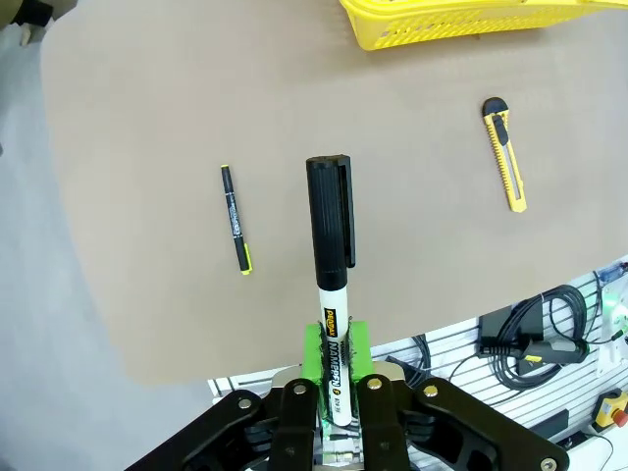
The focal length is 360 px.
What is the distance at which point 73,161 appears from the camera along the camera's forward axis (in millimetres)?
414

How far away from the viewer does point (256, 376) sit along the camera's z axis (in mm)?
607

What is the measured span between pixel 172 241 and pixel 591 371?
2.922 feet

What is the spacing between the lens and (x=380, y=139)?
396 mm

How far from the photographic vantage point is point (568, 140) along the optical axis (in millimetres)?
383

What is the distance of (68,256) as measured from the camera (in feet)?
4.372

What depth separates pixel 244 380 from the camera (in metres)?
0.611

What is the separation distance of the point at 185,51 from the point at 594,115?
0.565 m

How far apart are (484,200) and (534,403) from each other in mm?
536

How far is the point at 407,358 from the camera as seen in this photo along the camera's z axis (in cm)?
59.0

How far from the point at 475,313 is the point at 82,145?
580 millimetres

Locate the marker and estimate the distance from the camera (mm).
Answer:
(331, 264), 124 mm

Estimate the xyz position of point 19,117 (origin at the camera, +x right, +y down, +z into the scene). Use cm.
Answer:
(-143.7, -59.3, 123.2)

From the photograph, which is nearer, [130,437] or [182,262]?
[182,262]

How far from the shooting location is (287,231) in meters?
0.419

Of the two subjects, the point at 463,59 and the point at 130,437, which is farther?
the point at 130,437

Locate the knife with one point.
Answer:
[506,166]

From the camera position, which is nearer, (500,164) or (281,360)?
(500,164)

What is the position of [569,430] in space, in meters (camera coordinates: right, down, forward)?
(0.640, 0.478, 0.623)
